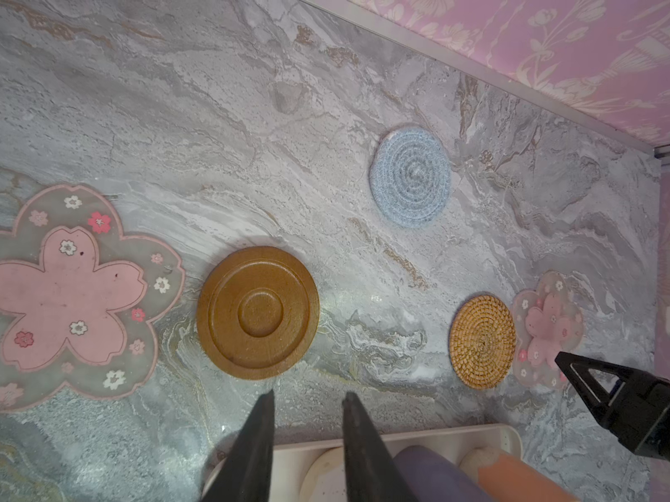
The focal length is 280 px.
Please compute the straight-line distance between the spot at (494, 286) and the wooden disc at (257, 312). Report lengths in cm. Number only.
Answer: 30.5
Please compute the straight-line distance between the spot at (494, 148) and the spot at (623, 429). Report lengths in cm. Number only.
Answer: 30.7
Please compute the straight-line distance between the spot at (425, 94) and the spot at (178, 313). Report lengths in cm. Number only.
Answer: 34.2
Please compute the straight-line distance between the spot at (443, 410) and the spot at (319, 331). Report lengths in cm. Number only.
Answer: 18.6
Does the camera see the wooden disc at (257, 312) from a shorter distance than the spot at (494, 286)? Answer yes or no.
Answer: yes
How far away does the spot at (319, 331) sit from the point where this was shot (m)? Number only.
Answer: 0.281
